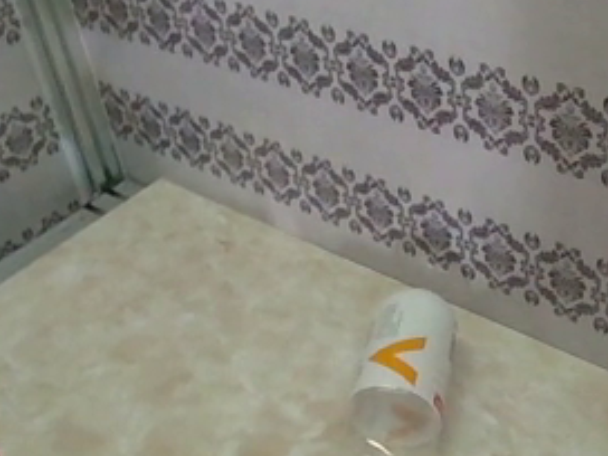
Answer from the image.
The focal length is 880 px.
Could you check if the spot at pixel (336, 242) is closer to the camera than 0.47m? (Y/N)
N.
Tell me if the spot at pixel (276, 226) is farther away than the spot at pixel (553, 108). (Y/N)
Y.
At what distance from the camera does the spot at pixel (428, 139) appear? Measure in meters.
0.665
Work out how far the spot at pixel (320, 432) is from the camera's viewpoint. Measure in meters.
0.670
